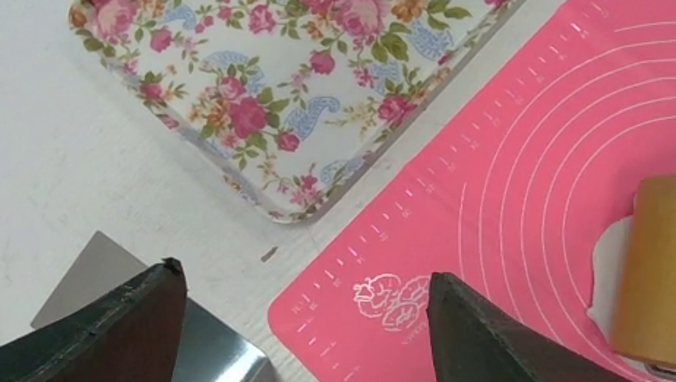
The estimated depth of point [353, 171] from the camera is 14.4in.
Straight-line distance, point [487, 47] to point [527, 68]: 1.1in.
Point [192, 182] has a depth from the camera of 15.3in.
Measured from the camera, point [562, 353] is 3.7in away.
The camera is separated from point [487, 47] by 15.4in.
